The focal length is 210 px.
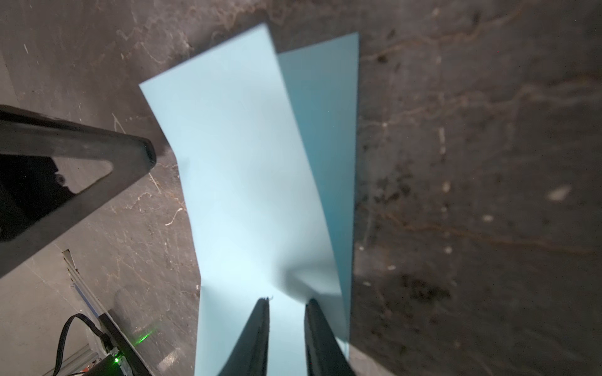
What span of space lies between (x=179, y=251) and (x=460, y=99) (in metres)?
0.17

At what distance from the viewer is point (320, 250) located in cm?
8.3

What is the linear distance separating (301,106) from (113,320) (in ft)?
1.61

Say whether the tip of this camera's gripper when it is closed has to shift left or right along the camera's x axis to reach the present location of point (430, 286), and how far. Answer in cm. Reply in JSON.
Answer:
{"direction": "right", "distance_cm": 4.5}

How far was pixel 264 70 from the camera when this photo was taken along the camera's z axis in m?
0.07

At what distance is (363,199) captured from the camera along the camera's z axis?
0.07 meters

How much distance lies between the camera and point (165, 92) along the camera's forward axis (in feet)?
0.36

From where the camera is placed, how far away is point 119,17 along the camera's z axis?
0.12 meters

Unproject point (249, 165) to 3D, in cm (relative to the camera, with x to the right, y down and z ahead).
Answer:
(-1.7, -0.9, 9.0)

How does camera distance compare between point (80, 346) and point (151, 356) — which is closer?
point (151, 356)

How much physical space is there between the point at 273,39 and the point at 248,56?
12 millimetres

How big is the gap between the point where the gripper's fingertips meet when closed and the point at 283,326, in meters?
0.02

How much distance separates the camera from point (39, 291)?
18.58 inches

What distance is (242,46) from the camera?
7.8 centimetres

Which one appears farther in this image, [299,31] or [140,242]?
[140,242]

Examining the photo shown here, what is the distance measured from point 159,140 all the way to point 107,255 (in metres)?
0.24

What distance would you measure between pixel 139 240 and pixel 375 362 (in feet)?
0.67

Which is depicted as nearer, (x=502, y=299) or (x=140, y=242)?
(x=502, y=299)

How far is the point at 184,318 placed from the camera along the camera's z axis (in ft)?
0.60

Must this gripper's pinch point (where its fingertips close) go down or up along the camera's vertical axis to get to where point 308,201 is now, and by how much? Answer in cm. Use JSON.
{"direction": "up", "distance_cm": 4.6}

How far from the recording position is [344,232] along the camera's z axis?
2.98 inches

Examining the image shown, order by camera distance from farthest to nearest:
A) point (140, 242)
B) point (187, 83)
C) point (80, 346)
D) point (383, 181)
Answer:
point (80, 346) → point (140, 242) → point (187, 83) → point (383, 181)

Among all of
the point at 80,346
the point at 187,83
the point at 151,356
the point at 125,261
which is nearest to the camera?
the point at 187,83

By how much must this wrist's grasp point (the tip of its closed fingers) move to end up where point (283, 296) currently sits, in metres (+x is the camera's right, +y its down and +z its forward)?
(-0.001, -0.002, 0.008)

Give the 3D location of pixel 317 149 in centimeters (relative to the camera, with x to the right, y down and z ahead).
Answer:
(1.0, -1.3, 7.3)

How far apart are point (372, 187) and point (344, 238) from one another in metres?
0.02

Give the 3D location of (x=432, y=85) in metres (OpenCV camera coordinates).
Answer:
(0.036, -0.024, 0.053)
